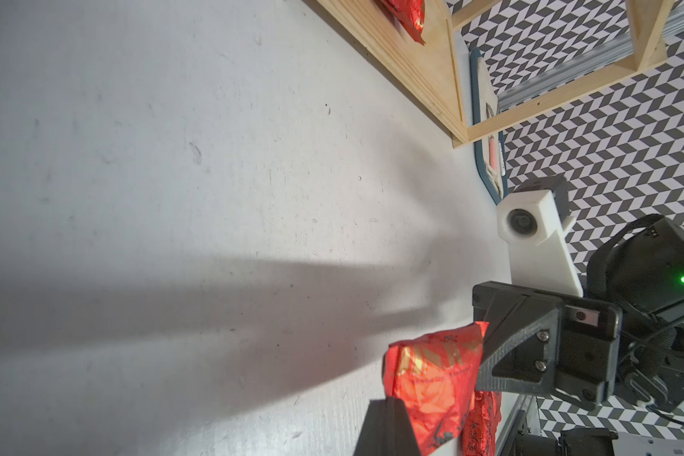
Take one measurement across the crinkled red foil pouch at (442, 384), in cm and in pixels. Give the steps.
Actual size ≈ 4.8 cm
Endpoints: (430, 334), (456, 436)
Size in pixels = sqrt((456 - 430)^2 + (436 - 334)^2) = 105 px
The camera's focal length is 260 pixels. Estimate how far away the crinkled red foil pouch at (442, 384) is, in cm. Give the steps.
Distance from the camera = focal length * actual size / size in pixels = 260 * 4.8 / 105 = 11.9 cm
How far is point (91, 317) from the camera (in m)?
0.083
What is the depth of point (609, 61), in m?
0.653
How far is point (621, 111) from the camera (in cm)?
64.8
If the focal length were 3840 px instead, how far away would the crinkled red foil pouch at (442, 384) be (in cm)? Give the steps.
Distance from the camera = focal length * actual size / size in pixels = 3840 * 4.8 / 105 = 175.5 cm
